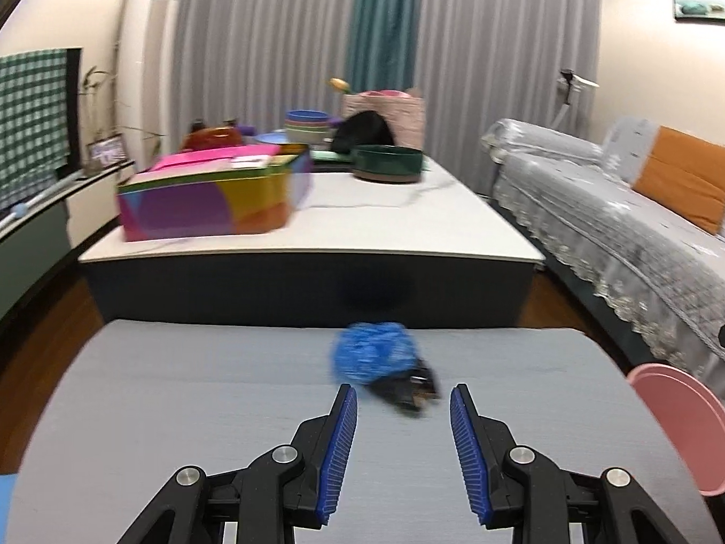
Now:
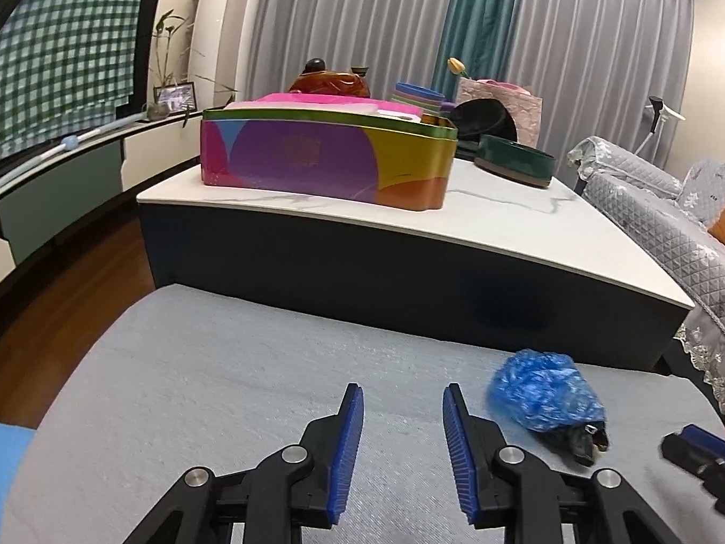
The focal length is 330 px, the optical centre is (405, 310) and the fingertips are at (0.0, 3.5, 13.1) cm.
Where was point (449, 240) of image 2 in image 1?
[290, 251]
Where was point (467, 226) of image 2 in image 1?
[309, 236]
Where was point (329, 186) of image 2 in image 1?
[203, 227]
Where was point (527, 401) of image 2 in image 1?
[354, 362]
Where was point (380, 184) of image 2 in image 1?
[234, 219]
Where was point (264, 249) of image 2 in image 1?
[169, 283]
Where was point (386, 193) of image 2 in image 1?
[242, 224]
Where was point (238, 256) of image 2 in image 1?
[155, 290]
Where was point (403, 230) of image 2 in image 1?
[253, 251]
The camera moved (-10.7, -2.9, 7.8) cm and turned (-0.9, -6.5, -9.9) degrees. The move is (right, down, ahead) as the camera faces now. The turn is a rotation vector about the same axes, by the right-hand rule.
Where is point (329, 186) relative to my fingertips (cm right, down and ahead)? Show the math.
Same point in image 1: (203, 227)
Lens distortion: too large to triangulate
Depth ≈ 25.7 cm
Right of the camera ≈ -6.3 cm
Down from the camera ≈ -10.4 cm
From the fingertips = (right, down, depth) − fingertips = (-6.3, -10.4, 25.7) − (0.0, 3.5, 13.1) = (-6.3, -13.9, 12.6) cm
Between the fingers? no
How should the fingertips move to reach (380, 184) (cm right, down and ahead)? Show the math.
Same point in image 1: (234, 219)
Lens distortion: too large to triangulate
Depth ≈ 25.4 cm
Right of the camera ≈ -2.0 cm
Down from the camera ≈ -10.3 cm
From the fingertips = (right, down, depth) − fingertips = (-2.0, -10.3, 25.4) − (0.0, 3.5, 13.1) = (-2.0, -13.8, 12.3) cm
Between the fingers? no
